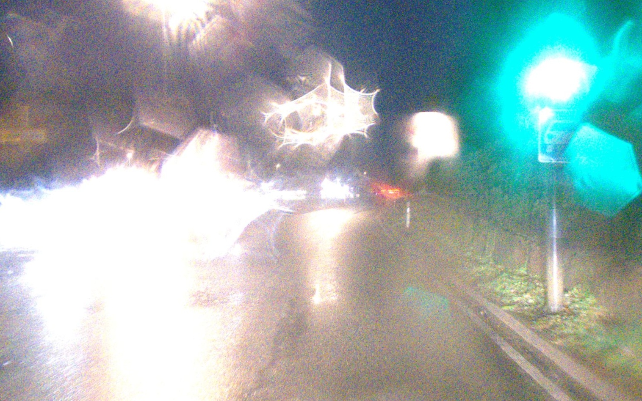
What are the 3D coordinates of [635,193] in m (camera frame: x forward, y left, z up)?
(7.61, -3.57, 0.07)

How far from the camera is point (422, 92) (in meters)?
22.4

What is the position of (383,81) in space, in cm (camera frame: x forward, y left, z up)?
(2259, -207, 378)

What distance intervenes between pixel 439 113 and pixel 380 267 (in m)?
9.27

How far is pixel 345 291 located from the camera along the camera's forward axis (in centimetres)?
1070

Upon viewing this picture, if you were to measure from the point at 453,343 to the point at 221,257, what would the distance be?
9946 millimetres

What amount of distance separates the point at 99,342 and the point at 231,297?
2.97 m

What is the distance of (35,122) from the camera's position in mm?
17335

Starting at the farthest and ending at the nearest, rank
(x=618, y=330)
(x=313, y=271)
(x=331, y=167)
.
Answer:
(x=331, y=167)
(x=313, y=271)
(x=618, y=330)

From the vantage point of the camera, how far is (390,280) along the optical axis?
1232 cm

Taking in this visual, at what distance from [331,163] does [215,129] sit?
37.0 m

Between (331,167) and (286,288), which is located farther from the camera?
(331,167)

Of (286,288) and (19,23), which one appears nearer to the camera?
(286,288)

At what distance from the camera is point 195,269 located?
13986 millimetres

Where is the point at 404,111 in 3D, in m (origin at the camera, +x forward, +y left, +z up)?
(22.58, -2.76, 2.83)

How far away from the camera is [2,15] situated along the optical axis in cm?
1659

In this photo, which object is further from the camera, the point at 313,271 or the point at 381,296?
the point at 313,271

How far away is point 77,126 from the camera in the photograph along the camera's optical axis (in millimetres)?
17644

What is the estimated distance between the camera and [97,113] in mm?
17914

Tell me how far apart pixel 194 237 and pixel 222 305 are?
41.7 feet

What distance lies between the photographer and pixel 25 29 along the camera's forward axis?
55.8 ft

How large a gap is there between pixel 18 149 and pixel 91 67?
2.64m

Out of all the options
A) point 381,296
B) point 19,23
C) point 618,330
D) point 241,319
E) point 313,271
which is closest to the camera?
point 618,330
